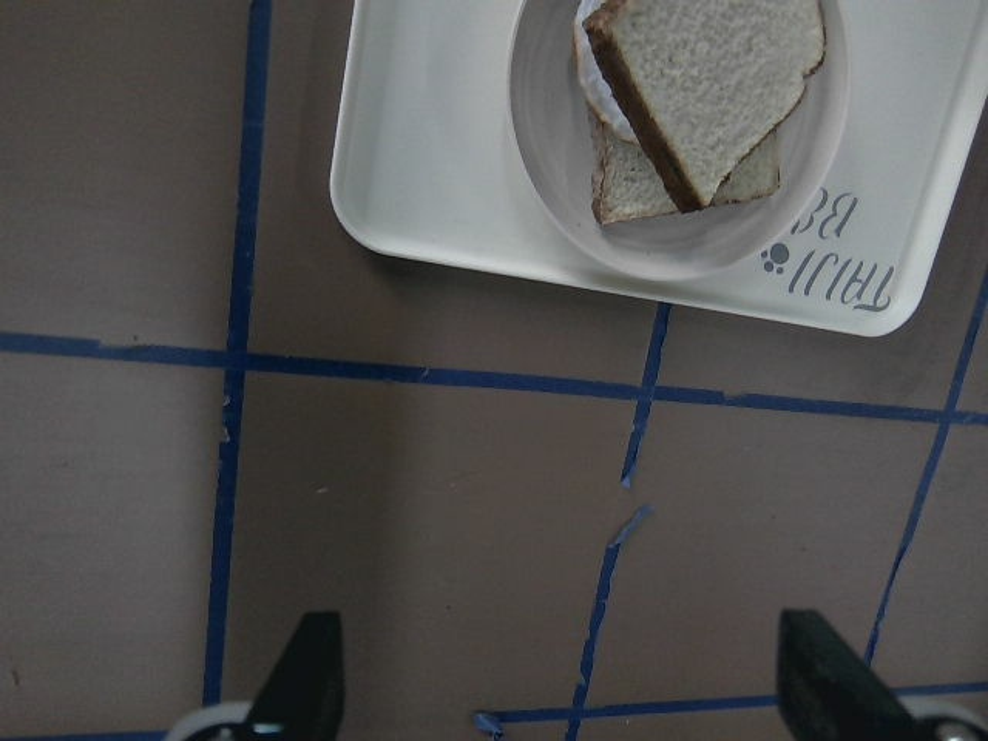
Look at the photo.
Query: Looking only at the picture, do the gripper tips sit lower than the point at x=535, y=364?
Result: Yes.
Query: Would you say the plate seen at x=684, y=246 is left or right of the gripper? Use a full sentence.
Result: The side of the gripper that the plate seen at x=684, y=246 is on is the right.
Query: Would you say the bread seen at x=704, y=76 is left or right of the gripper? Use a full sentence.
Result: The side of the gripper that the bread seen at x=704, y=76 is on is the right.
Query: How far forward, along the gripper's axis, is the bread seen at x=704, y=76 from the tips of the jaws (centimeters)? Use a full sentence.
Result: Moving straight along its axis, the tool tip reaches the level of the bread seen at x=704, y=76 after 21.7 centimeters.
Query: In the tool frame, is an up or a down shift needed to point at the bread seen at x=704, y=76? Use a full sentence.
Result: To aim directly at the bread seen at x=704, y=76, the end effector must shift, in its own frame, up.
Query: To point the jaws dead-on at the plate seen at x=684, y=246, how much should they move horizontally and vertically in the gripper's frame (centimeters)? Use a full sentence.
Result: To center the plate seen at x=684, y=246 on the tool axis, the gripper moves 9.4 centimeters to the right and 10.2 centimeters up.
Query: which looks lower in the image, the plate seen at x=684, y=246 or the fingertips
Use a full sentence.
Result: The fingertips are lower in the image.
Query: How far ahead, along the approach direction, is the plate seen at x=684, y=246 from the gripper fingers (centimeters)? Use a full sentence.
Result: The approach-axis offset between the TCP and the plate seen at x=684, y=246 is 27.0 centimeters.
